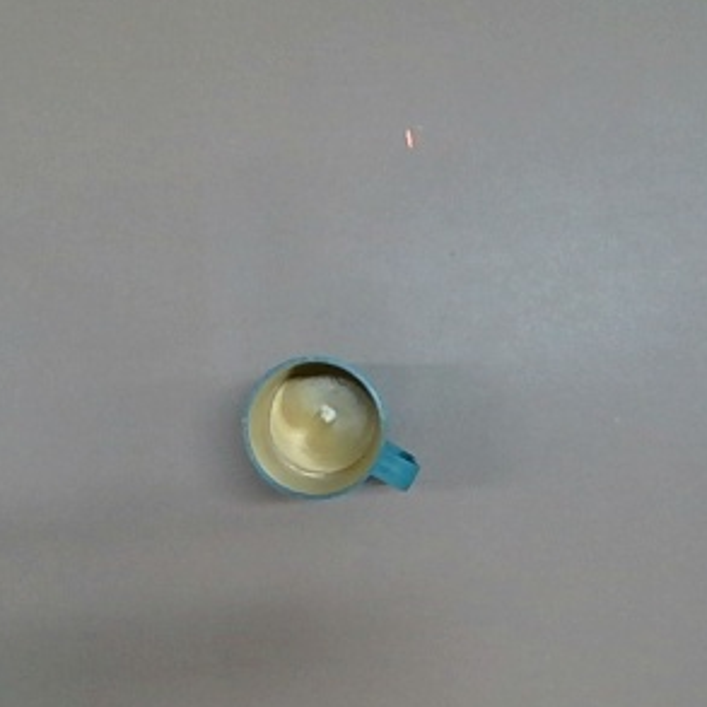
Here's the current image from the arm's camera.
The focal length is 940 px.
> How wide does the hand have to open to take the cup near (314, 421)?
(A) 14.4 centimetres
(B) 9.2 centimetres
B
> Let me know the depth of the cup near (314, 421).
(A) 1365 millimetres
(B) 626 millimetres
B
